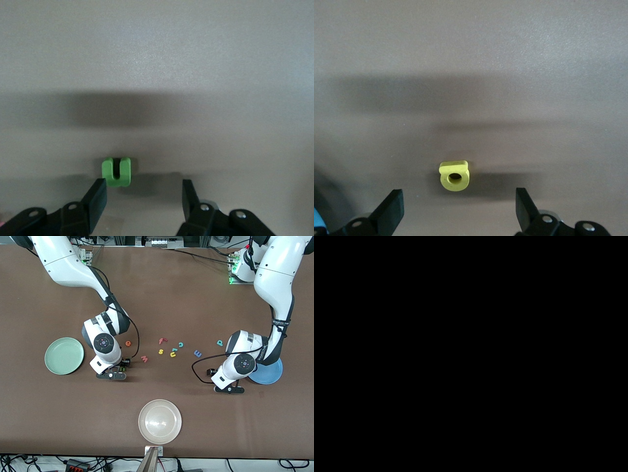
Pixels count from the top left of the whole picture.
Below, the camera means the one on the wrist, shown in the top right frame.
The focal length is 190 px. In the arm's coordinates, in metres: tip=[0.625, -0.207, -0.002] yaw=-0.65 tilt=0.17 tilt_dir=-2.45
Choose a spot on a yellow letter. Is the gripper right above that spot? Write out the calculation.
Yellow letter: pixel (454, 176)
Spot straight below the gripper: (460, 192)
Offset right in the picture ≈ -0.005 m
Offset up in the picture ≈ 0.014 m
Picture right, in the arm's axes = (cos(yaw), sin(yaw)) = (cos(-0.65), sin(-0.65)) = (0.796, -0.605)
Picture up, in the arm's axes = (-sin(yaw), cos(yaw)) = (0.605, 0.796)
Move = offset right * picture right + offset up * picture up = -0.005 * (0.796, -0.605) + 0.014 * (0.605, 0.796) = (0.004, 0.014) m
Target = tip + move = (0.625, -0.207) + (0.004, 0.014) = (0.629, -0.193) m
Length of the move = sqrt(0.004^2 + 0.014^2) = 0.015 m
Lined up (within 0.02 m)? 0.015 < 0.02, so yes
